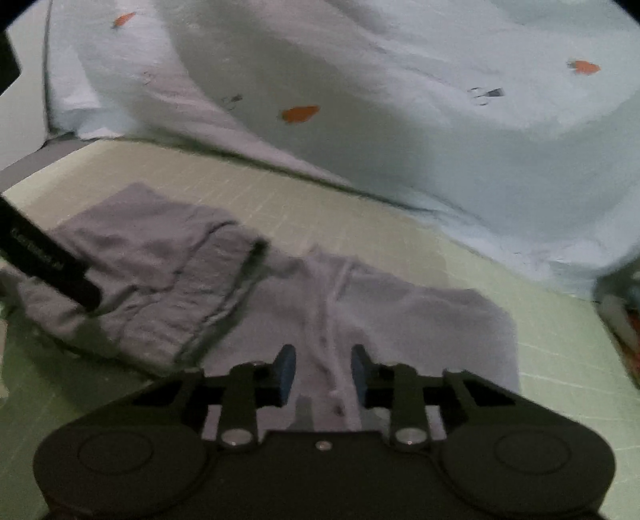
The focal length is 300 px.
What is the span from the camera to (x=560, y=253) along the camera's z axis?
42.2 cm

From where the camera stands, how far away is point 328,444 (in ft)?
0.18

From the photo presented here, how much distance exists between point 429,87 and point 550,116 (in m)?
0.20

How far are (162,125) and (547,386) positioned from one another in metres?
0.72

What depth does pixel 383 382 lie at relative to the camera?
90mm

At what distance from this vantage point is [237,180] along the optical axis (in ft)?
1.23

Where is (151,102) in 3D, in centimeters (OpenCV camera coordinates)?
(-33.4, -33.6, 42.0)

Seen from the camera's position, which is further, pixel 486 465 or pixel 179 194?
pixel 179 194

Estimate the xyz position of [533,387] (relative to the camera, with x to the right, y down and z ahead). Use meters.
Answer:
(0.208, 0.110, 0.229)

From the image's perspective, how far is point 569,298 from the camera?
1.305ft

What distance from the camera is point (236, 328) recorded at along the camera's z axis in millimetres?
199

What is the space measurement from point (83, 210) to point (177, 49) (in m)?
0.33

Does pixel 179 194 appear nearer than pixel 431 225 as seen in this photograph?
Yes

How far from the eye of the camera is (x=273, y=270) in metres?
0.25

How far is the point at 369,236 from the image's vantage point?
13.69 inches

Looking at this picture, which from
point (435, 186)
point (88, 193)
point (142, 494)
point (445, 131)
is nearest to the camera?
point (142, 494)

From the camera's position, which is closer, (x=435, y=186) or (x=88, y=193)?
(x=88, y=193)

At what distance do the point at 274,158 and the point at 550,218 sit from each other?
0.48 m

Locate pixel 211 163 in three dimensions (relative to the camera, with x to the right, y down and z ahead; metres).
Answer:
(-0.175, -0.173, 0.402)

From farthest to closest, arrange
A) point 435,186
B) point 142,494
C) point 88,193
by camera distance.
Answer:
point 435,186 > point 88,193 > point 142,494

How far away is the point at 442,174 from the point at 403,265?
18.6 cm

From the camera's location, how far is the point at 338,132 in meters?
0.39

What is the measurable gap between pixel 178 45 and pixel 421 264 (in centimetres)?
52.7
